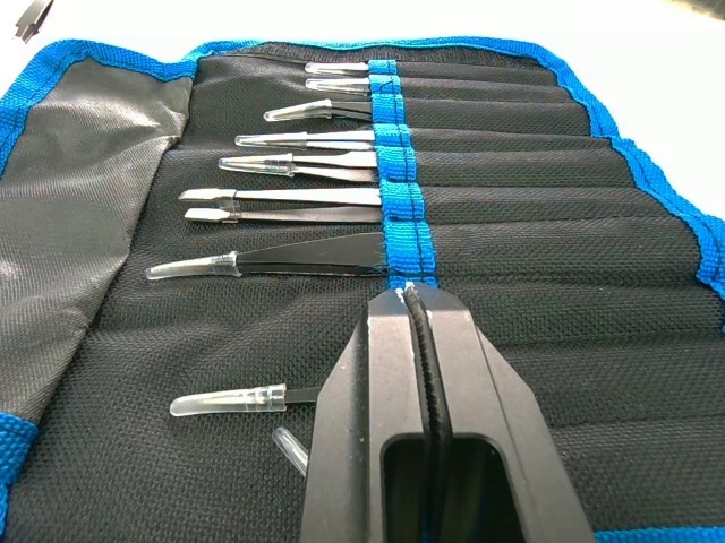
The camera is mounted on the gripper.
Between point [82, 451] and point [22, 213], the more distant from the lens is point [22, 213].
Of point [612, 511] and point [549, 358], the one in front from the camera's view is point [612, 511].
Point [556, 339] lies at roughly 11 cm from the camera.
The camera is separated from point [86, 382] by 10 cm.
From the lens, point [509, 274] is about 12 cm away.
